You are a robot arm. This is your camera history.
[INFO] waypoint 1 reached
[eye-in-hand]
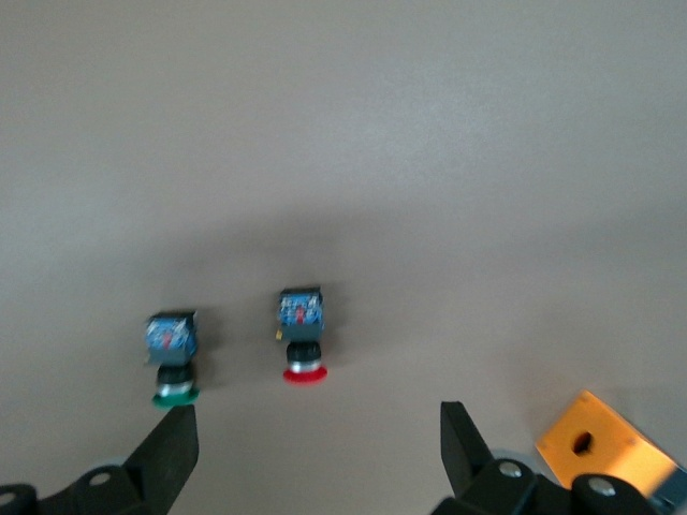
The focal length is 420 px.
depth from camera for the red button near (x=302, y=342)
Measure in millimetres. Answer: I'd say 354 mm.
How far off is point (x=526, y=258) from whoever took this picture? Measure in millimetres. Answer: I'd estimate 357 mm.
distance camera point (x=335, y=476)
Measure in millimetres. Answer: Estimated at 401 mm.
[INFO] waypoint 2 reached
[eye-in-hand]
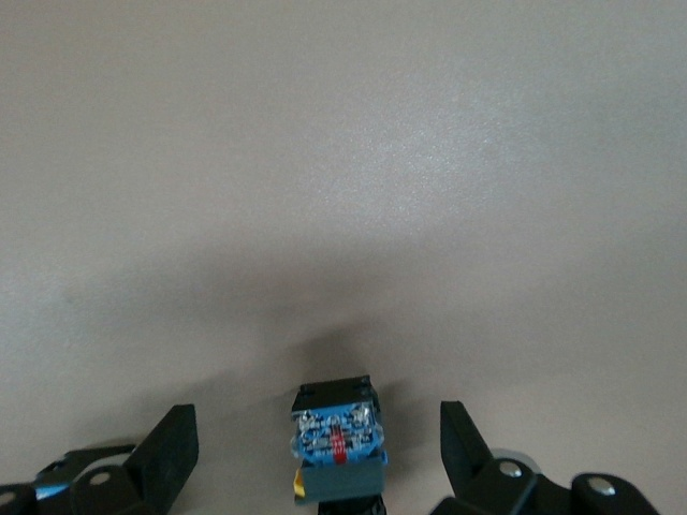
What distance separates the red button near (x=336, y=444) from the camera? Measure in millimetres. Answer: The camera is 163 mm from the red button near (x=336, y=444).
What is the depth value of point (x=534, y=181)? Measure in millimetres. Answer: Estimated at 181 mm.
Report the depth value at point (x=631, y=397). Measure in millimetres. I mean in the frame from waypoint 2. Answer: Its depth is about 189 mm.
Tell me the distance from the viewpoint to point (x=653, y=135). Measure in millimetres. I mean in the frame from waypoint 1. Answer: Point (x=653, y=135) sits about 336 mm away.
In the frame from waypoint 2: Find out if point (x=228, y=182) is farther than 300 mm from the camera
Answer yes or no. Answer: No
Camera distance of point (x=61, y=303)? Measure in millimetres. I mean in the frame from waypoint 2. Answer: It's about 187 mm away.
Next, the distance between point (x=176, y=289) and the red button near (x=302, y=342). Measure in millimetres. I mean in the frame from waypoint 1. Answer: I'd say 122 mm.
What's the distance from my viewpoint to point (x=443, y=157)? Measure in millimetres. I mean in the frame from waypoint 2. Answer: That's 180 mm.
